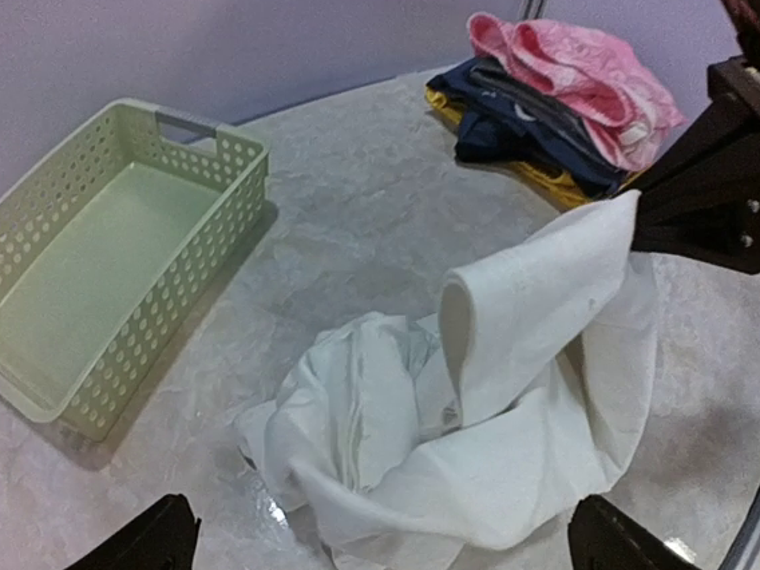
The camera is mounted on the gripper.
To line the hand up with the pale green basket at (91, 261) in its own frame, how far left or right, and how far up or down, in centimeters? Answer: 28.1 to the left, 4.4 down
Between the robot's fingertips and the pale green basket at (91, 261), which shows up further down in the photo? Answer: the robot's fingertips
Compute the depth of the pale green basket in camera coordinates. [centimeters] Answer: 38.0
